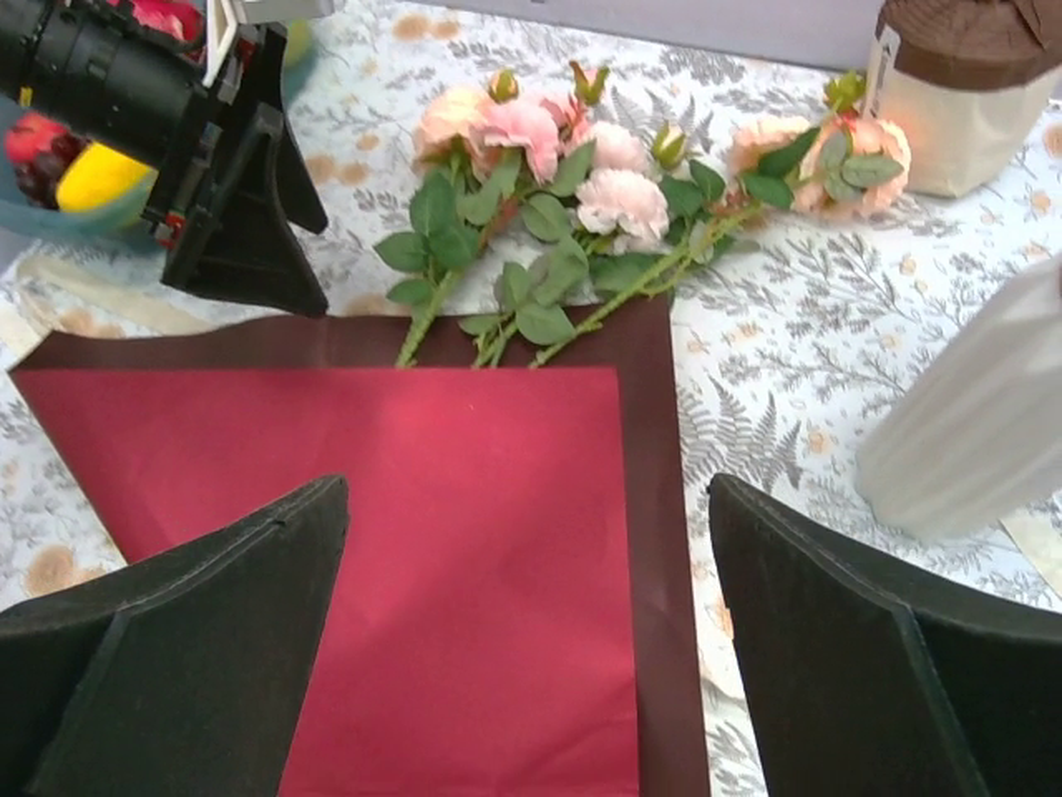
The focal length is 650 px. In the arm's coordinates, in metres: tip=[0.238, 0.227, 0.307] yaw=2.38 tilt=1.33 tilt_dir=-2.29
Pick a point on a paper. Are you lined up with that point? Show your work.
Paper: pixel (473, 676)
Going straight down, the gripper lands at: (605, 638)
Offset right in the picture ~ -0.083 m
Offset up in the picture ~ -0.021 m
Picture right, in the arm's axes = (cos(yaw), sin(yaw)) = (cos(2.38), sin(2.38)) = (-0.724, 0.690)
Picture up, in the arm's axes = (-sin(yaw), cos(yaw)) = (-0.690, -0.724)
Move = offset right * picture right + offset up * picture up = -0.083 * (-0.724, 0.690) + (-0.021) * (-0.690, -0.724) = (0.075, -0.042) m
Target = tip + move = (0.238, 0.227) + (0.075, -0.042) = (0.313, 0.185) m
Length of the move = sqrt(0.075**2 + (-0.042)**2) = 0.086 m
Lined up (within 0.02 m)? 0.086 >= 0.02, so no
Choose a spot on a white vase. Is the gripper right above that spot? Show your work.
White vase: pixel (968, 449)
Going straight down, the gripper lands at: (605, 638)
Offset right in the picture ~ 0.178 m
Offset up in the picture ~ 0.066 m
Picture right, in the arm's axes = (cos(yaw), sin(yaw)) = (cos(2.38), sin(2.38)) = (-0.724, 0.690)
Picture up, in the arm's axes = (-sin(yaw), cos(yaw)) = (-0.690, -0.724)
Move = offset right * picture right + offset up * picture up = 0.178 * (-0.724, 0.690) + 0.066 * (-0.690, -0.724) = (-0.174, 0.075) m
Target = tip + move = (0.238, 0.227) + (-0.174, 0.075) = (0.064, 0.302) m
Length of the move = sqrt((-0.174)**2 + 0.075**2) = 0.189 m
Lined up (within 0.02 m)? 0.189 >= 0.02, so no
